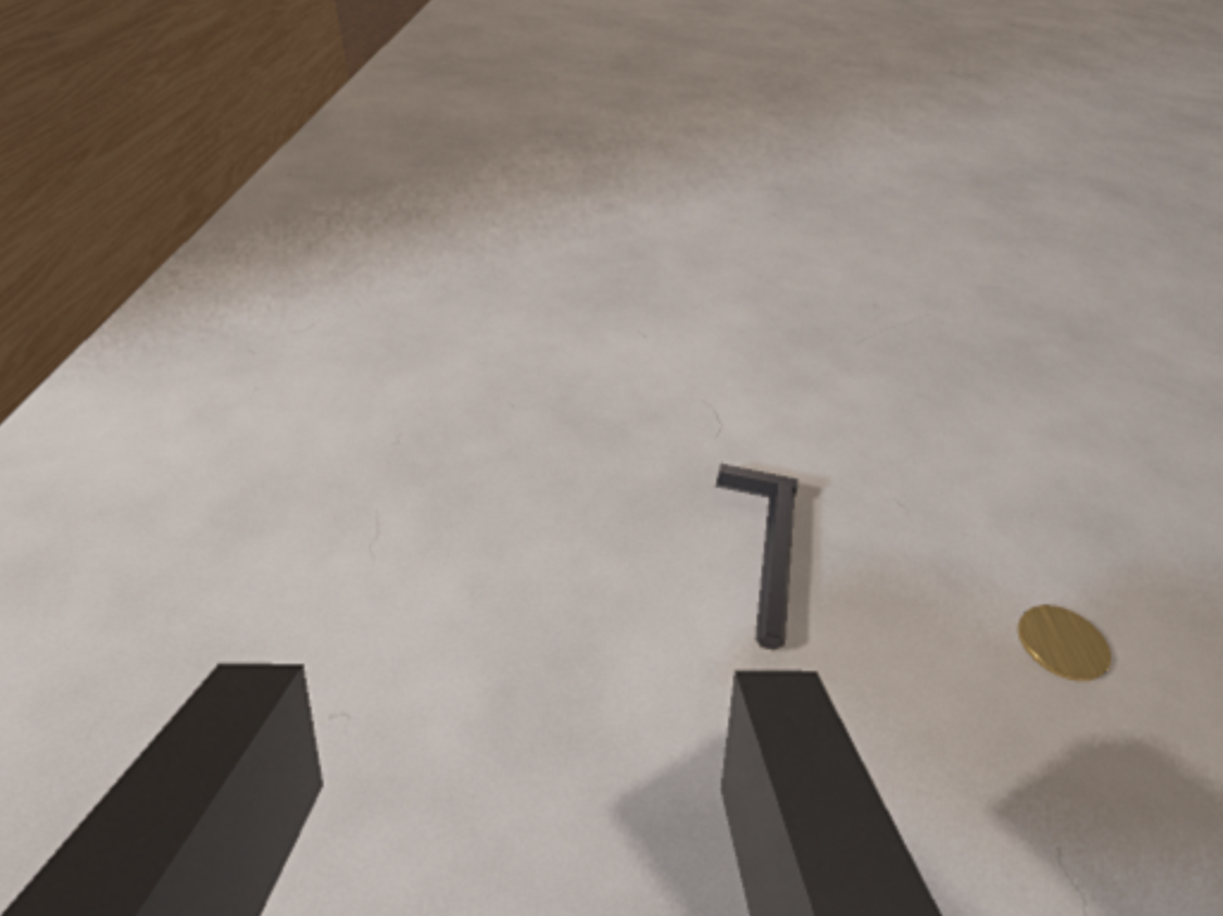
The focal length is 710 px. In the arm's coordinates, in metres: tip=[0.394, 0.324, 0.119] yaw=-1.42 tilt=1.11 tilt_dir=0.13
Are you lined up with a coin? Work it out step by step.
Coin: pixel (1064, 643)
Spot straight below the gripper: (528, 843)
Error right in the image ≈ 0.150 m
Error up in the image ≈ 0.057 m
Image right, in the arm's axes = (cos(yaw), sin(yaw)) = (cos(-1.42), sin(-1.42)) = (0.150, -0.989)
Image up, in the arm's axes = (-sin(yaw), cos(yaw)) = (0.989, 0.150)
Move = error right · image right + error up · image up = 0.150 · (0.150, -0.989) + 0.057 · (0.989, 0.150) = (0.079, -0.140) m
Target = tip + move = (0.394, 0.324) + (0.079, -0.140) = (0.473, 0.184) m
Distance to move = √(0.079² + (-0.140)²) = 0.161 m
Lined up (within 0.02 m)? 0.161 ≥ 0.02, so no
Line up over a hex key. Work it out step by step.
Hex key: pixel (774, 546)
Spot straight below the gripper: (528, 843)
Error right in the image ≈ 0.068 m
Error up in the image ≈ 0.085 m
Image right, in the arm's axes = (cos(yaw), sin(yaw)) = (cos(-1.42), sin(-1.42)) = (0.150, -0.989)
Image up, in the arm's axes = (-sin(yaw), cos(yaw)) = (0.989, 0.150)
Move = error right · image right + error up · image up = 0.068 · (0.150, -0.989) + 0.085 · (0.989, 0.150) = (0.094, -0.055) m
Target = tip + move = (0.394, 0.324) + (0.094, -0.055) = (0.488, 0.269) m
Distance to move = √(0.094² + (-0.055)²) = 0.109 m
Lined up to begin with (within 0.02 m)? 0.109 ≥ 0.02, so no
